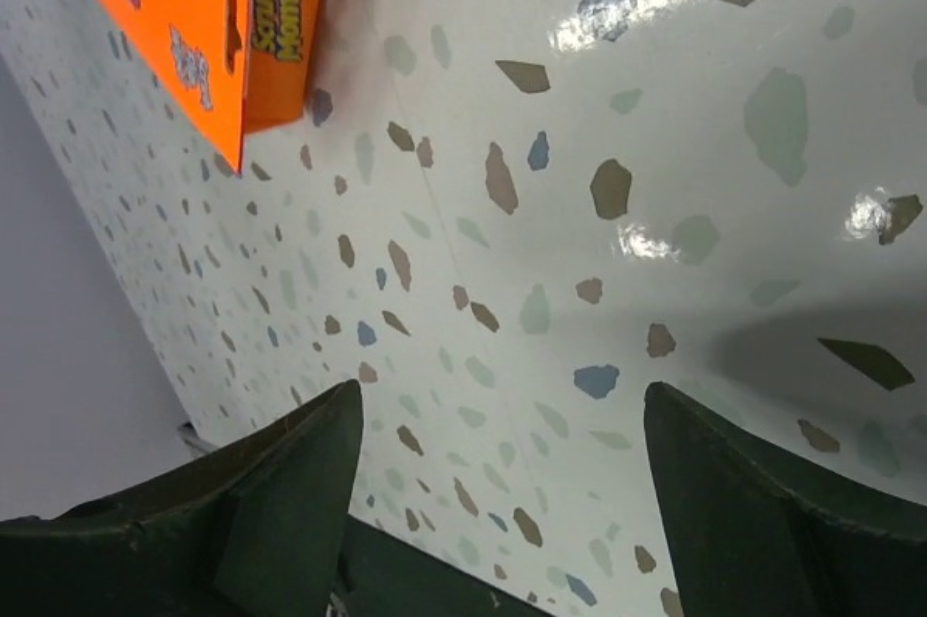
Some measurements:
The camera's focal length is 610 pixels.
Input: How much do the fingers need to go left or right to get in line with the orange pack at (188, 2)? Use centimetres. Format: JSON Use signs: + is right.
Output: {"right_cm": -10}
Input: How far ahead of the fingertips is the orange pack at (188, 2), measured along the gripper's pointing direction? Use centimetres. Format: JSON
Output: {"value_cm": 11}
